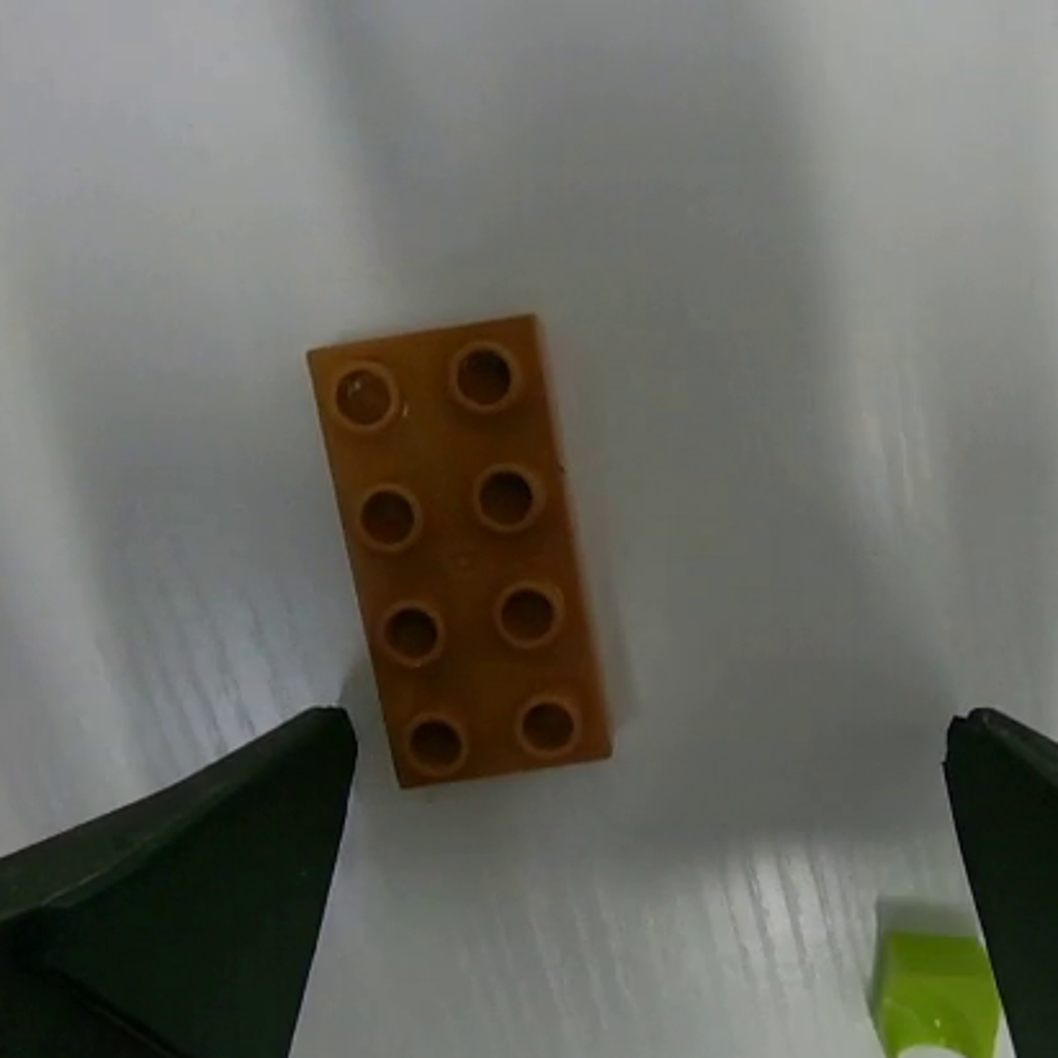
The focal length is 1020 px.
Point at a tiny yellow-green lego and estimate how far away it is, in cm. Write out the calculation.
Location: (935, 982)
Edges: (933, 1047), (943, 934)
Size in pixels = √((943 − 933)² + (1047 − 934)²) = 113 px
Real size ≈ 1.7 cm
Distance from the camera = focal length × real size ÷ size in pixels = 1020 × 1.7 ÷ 113 = 15.3 cm
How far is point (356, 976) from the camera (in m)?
0.160
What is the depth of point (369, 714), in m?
0.152
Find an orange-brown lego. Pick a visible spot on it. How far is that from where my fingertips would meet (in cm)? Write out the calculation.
Where the fingertips would meet: at (645, 736), depth ≈ 14.9 cm
Orange-brown lego: at (436, 420), depth ≈ 13.6 cm
Forward = object depth − fingertip depth = 13.6 − 14.9 = -1.3 cm
Right of the fingertips ≈ -2.8 cm
Down from the fingertips ≈ -4.4 cm
Straight-line distance = √(forward² + right² + down²) = √((-1.3)² + (-2.8)² + (-4.4)²) = 5.4 cm
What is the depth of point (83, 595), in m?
0.147
